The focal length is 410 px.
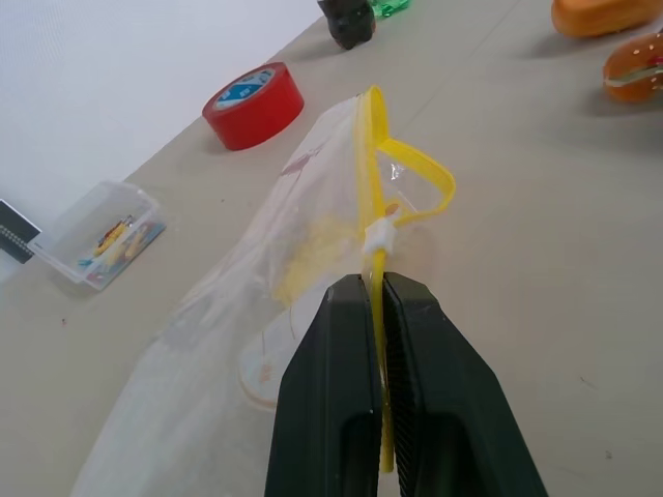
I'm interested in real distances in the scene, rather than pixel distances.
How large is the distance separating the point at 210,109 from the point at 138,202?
13.0cm

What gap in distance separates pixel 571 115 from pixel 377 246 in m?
0.214

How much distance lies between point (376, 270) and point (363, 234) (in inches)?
0.49

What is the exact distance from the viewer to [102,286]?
359 millimetres

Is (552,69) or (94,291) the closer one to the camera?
(552,69)

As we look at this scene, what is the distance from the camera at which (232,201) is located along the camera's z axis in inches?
14.55

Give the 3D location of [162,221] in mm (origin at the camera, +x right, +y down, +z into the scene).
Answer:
(-166, -29, 399)

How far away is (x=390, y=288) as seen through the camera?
0.282 ft

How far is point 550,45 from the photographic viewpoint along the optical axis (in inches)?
12.25

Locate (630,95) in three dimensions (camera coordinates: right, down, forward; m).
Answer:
(0.169, -0.088, 0.227)

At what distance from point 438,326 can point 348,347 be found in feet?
0.054

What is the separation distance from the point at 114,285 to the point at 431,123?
30.1 centimetres

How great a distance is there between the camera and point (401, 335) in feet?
0.231

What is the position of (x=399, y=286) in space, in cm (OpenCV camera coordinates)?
(1.4, 0.7, 8.5)

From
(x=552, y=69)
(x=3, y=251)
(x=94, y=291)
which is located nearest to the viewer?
(x=552, y=69)

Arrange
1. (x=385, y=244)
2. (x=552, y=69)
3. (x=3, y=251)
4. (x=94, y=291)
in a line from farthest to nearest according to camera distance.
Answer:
(x=3, y=251) > (x=94, y=291) > (x=552, y=69) > (x=385, y=244)

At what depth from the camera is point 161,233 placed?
387 millimetres

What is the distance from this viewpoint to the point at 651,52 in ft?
0.712

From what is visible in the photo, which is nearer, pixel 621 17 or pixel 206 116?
pixel 621 17

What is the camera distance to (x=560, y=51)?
0.299m

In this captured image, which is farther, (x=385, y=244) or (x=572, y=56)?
(x=572, y=56)

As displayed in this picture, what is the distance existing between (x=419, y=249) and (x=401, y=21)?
1.350 ft

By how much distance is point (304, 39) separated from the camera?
0.646m
